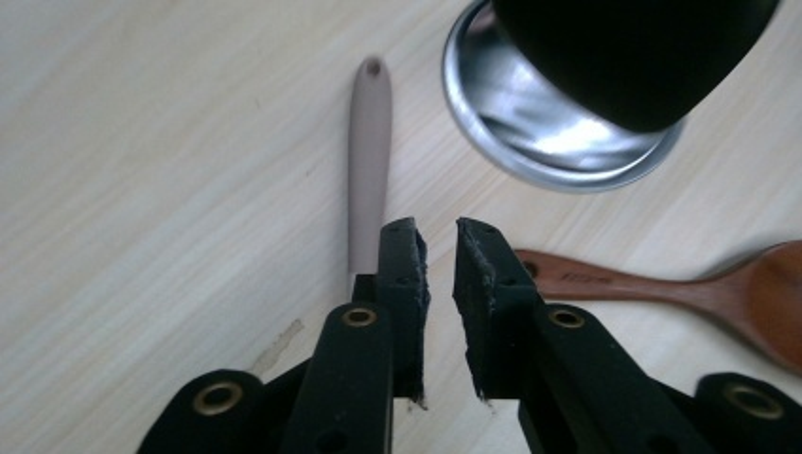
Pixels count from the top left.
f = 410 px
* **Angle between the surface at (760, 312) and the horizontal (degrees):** 9
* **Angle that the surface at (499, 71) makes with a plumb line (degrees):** 86
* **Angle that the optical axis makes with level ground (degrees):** 76
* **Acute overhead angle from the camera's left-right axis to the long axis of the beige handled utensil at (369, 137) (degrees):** 90
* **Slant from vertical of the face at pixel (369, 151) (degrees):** 80
